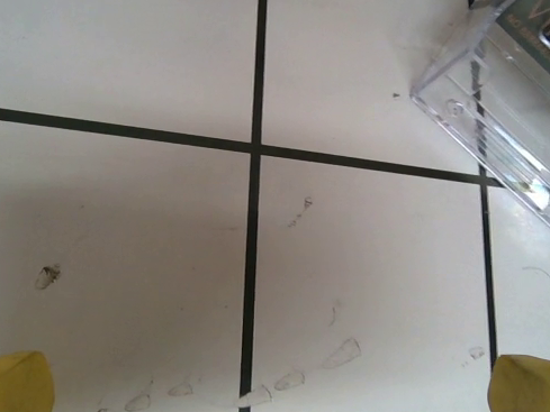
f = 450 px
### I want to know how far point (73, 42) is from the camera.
The estimated depth of point (73, 42) from the camera is 147 millimeters.

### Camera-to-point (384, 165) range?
Seen from the camera, point (384, 165) lies at a depth of 175 millimeters.

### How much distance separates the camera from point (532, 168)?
From the lens, point (532, 168) is about 199 millimeters away.

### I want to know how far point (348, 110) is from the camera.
The camera sees point (348, 110) at a depth of 175 millimeters.

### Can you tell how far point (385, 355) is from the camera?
The camera is separated from point (385, 355) by 160 millimeters.

